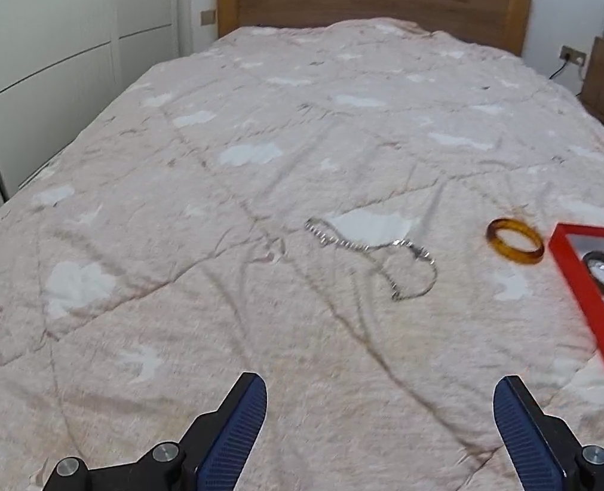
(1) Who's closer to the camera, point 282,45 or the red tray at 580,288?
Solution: The red tray at 580,288.
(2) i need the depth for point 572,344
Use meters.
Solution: 0.267 metres.
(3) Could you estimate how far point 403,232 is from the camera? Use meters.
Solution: 0.395 metres.
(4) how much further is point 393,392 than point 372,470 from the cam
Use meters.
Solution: 0.046 metres.
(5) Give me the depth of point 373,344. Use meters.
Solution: 0.295 metres.
